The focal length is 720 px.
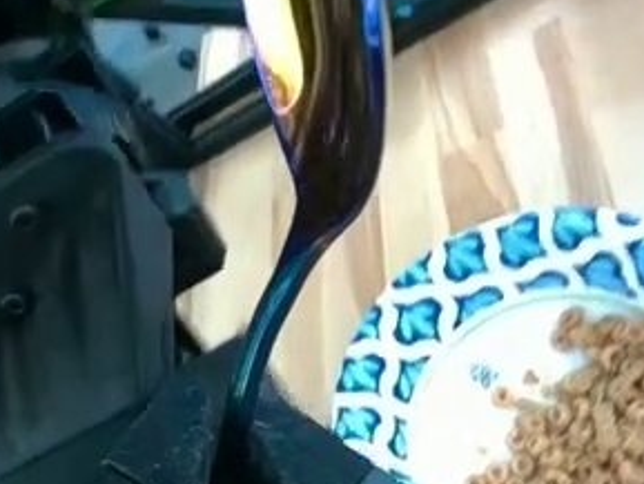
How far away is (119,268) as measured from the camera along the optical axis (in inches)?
4.51

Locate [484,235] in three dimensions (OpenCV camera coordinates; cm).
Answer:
(7.6, -0.2, 38.1)

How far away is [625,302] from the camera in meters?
0.359

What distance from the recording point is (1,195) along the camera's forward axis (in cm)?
10.8

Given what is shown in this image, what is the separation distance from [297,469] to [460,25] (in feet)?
1.692

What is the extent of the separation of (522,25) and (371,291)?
0.199 m

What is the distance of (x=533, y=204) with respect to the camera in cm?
44.2

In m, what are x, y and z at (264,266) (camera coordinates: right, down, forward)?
(-0.044, 0.018, 0.543)

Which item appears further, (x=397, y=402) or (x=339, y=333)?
(x=339, y=333)

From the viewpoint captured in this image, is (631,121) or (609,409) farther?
(631,121)

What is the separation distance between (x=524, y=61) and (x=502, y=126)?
1.87 inches

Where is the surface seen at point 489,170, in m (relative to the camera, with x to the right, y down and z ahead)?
(0.097, -0.042, 0.473)

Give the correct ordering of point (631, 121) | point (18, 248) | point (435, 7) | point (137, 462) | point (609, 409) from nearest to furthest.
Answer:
point (137, 462), point (18, 248), point (609, 409), point (631, 121), point (435, 7)

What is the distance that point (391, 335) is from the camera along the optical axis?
391 millimetres

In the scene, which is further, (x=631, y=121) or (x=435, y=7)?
(x=435, y=7)

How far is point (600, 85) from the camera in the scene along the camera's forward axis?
1.504 feet

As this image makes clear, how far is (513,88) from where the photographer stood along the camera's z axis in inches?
19.47

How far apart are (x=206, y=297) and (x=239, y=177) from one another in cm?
11.4

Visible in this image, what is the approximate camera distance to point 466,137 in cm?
49.8

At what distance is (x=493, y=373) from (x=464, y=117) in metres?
0.188

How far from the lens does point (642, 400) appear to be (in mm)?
333

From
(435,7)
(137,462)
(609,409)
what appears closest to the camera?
(137,462)

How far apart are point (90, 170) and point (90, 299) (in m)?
0.021
